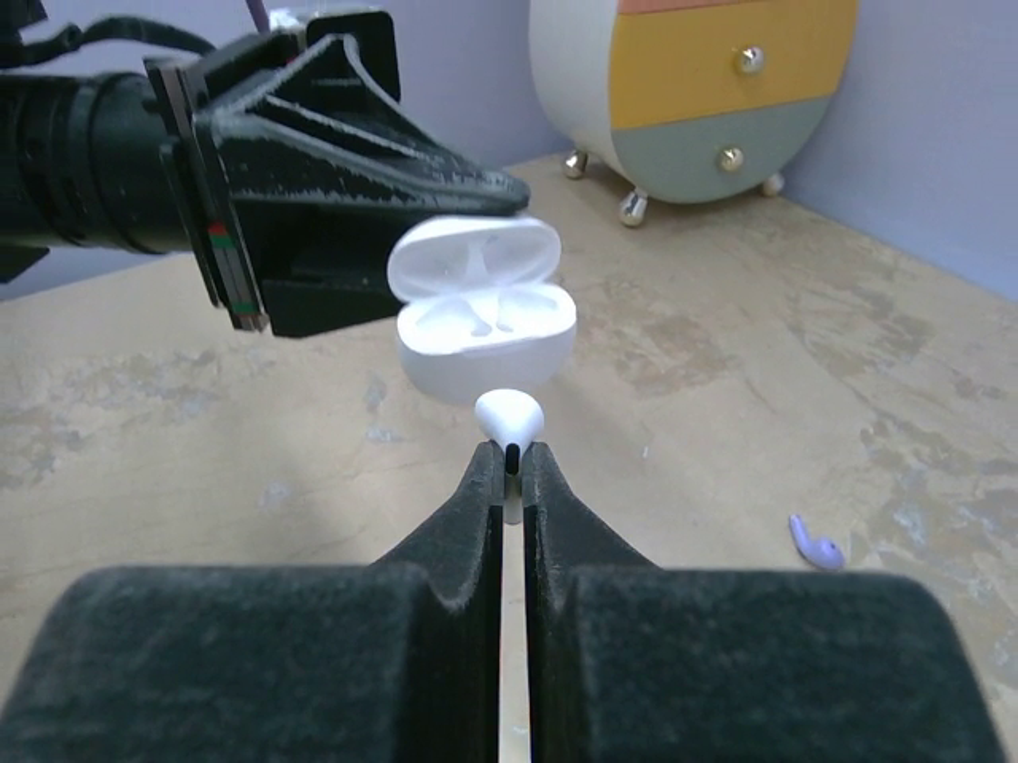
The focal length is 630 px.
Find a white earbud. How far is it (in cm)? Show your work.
Position in the image: (511, 417)
Endpoints: (492, 438), (539, 408)
Size in pixels = √((539 - 492)² + (438 - 408)²) = 56 px
True size ≈ 1.3 cm
Depth = focal length × true size / size in pixels = 630 × 1.3 / 56 = 14.6 cm
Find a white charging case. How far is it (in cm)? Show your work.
Position in the image: (482, 325)
Endpoints: (398, 318), (569, 294)
Size in pixels = √((569 - 398)² + (318 - 294)²) = 173 px
True size ≈ 4.6 cm
Depth = focal length × true size / size in pixels = 630 × 4.6 / 173 = 16.8 cm
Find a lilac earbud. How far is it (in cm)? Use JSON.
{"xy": [818, 552], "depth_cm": 30.0}
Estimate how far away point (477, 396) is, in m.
0.169
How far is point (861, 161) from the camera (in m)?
0.559
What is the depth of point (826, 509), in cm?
32.8
